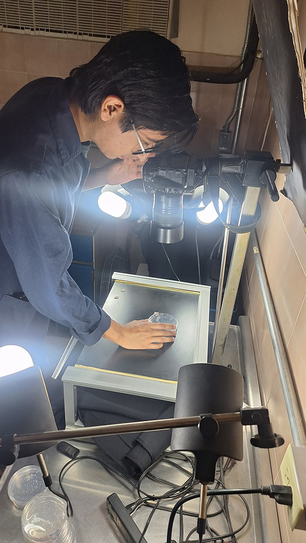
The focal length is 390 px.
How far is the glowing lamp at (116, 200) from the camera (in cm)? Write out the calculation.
Opposite edges: (97, 204), (130, 204)
True size ≈ 11.4 cm
Size in pixels = 130 - 97 = 33 px
Depth = focal length * true size / size in pixels = 390 * 11.4 / 33 = 134.7 cm
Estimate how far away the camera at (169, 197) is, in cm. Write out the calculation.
Opposite edges: (184, 153), (153, 240)
True size ≈ 23.4 cm
Size in pixels = sqrt((184 - 153)^2 + (240 - 153)^2) = 92 px
Depth = focal length * true size / size in pixels = 390 * 23.4 / 92 = 99.2 cm
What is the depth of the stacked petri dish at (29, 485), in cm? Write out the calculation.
Opposite edges: (9, 498), (41, 471)
True size ≈ 10.4 cm
Size in pixels = sqrt((41 - 9)^2 + (498 - 471)^2) = 42 px
Depth = focal length * true size / size in pixels = 390 * 10.4 / 42 = 96.6 cm
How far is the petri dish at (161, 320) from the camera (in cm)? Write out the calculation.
Opposite edges: (148, 317), (177, 326)
True size ≈ 9.6 cm
Size in pixels = sqrt((177 - 148)^2 + (326 - 317)^2) = 30 px
Depth = focal length * true size / size in pixels = 390 * 9.6 / 30 = 124.8 cm
